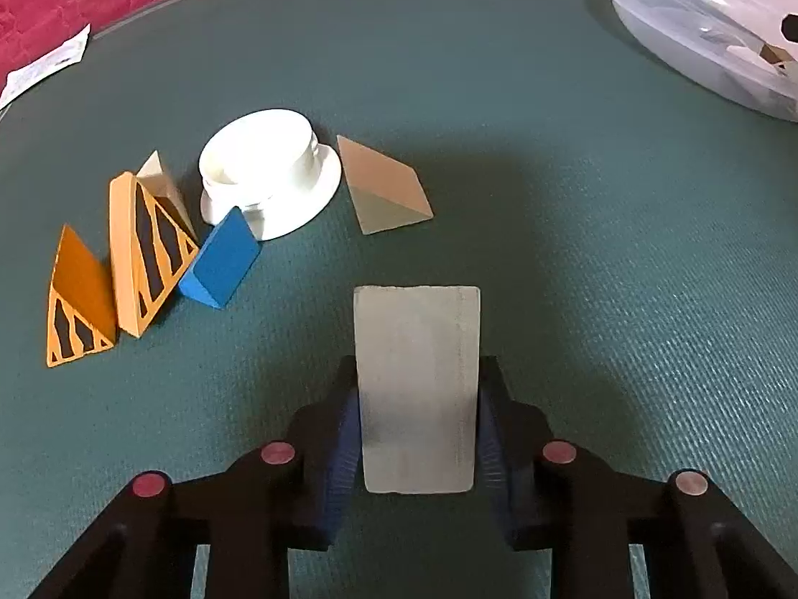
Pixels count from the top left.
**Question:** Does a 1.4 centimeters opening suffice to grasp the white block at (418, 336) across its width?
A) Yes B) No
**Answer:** B) No

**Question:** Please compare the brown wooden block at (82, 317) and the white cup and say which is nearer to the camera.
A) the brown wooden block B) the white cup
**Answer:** A) the brown wooden block

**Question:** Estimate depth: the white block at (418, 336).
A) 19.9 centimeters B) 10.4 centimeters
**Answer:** B) 10.4 centimeters

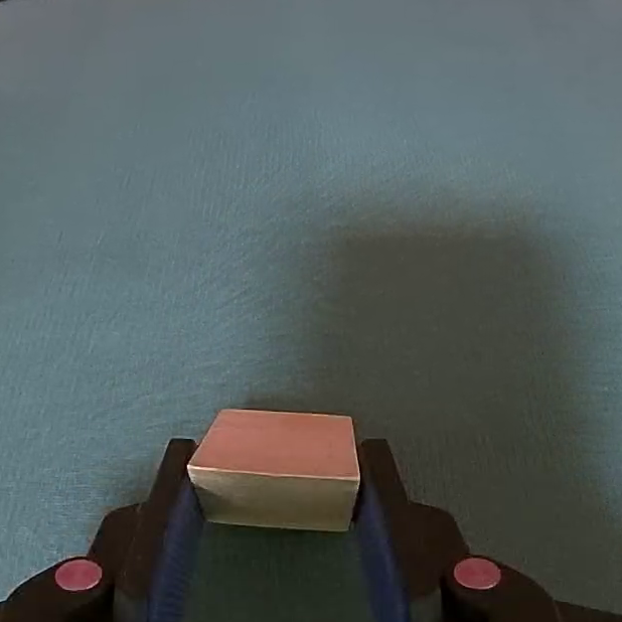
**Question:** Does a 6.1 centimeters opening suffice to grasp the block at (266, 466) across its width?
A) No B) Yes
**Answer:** B) Yes

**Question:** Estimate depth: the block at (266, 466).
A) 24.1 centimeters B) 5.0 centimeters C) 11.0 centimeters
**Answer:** C) 11.0 centimeters

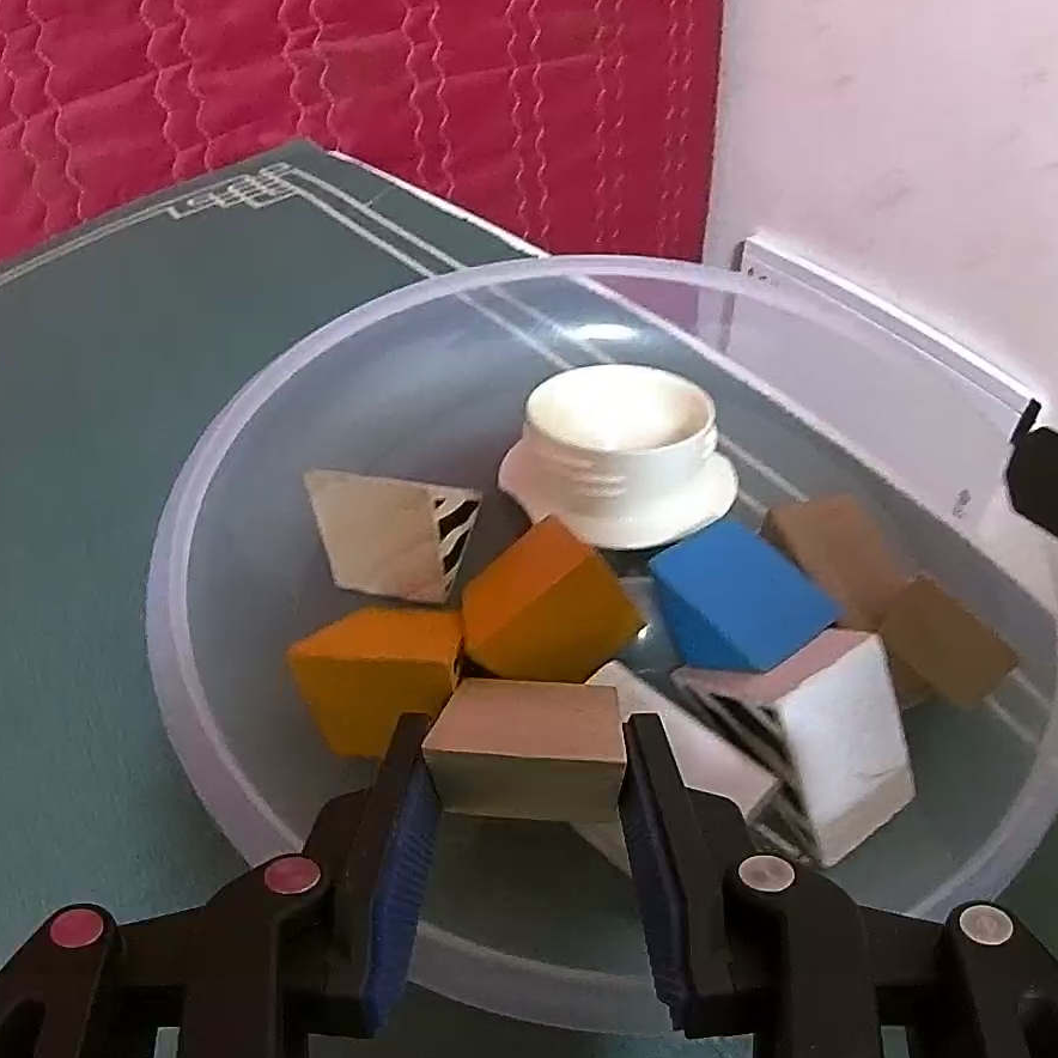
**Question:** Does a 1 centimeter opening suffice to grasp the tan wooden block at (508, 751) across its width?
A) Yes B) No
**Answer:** B) No

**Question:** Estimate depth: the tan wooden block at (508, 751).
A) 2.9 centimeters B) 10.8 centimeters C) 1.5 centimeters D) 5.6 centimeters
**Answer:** B) 10.8 centimeters

